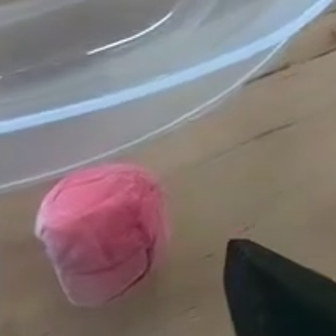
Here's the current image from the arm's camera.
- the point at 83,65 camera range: 120 millimeters.
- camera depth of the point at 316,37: 141 millimeters.
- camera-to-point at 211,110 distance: 133 millimeters.
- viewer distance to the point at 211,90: 132 millimeters.
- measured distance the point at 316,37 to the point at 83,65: 59 millimeters.
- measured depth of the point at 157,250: 130 millimeters.
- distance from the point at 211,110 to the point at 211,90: 5 millimeters.
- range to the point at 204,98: 132 millimeters.
